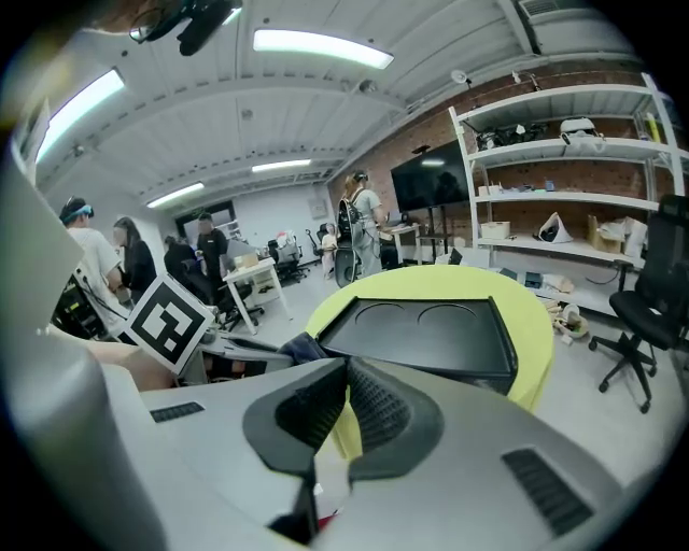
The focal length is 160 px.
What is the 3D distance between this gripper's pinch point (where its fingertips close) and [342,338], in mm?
134

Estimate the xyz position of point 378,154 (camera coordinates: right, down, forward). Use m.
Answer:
(0.580, -2.648, 2.961)

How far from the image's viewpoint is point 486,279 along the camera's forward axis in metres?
0.433

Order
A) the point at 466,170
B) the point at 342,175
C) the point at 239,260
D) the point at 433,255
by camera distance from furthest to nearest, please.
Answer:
the point at 342,175, the point at 433,255, the point at 239,260, the point at 466,170

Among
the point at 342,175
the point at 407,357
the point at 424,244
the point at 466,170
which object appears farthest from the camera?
the point at 342,175

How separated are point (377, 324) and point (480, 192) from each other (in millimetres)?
1896

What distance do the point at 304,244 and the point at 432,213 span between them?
4270 mm

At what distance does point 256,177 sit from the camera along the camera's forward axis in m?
3.620

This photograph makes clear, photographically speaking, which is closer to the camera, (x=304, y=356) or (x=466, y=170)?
(x=304, y=356)

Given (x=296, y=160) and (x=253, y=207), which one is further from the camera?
(x=253, y=207)

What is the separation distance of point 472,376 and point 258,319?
2.783 metres

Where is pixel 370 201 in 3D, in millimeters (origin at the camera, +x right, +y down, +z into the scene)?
(202, -786, 1565)

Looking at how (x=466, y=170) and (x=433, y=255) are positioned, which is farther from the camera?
(x=433, y=255)

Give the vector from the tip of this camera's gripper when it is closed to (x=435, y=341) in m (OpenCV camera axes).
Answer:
(0.112, 0.025, 0.077)

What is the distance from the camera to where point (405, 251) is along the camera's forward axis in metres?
3.292

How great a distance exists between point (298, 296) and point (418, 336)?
3.051m

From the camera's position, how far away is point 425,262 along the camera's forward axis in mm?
2872

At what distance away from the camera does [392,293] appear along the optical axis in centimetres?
52.8

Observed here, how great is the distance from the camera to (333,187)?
5.000 metres

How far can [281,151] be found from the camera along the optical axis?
9.654ft

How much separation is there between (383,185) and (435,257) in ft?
6.328

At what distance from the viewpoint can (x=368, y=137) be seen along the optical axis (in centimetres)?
310.6

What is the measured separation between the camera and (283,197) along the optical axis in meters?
4.860

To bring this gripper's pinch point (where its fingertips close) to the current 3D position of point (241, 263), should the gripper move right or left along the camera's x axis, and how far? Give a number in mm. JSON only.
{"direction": "left", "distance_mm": 1416}

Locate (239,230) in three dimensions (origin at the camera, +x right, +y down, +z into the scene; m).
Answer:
(-3.555, -1.544, 4.534)

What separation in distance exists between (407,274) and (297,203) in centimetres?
548.9

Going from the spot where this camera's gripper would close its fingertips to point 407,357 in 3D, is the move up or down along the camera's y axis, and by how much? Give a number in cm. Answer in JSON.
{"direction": "down", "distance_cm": 3.9}
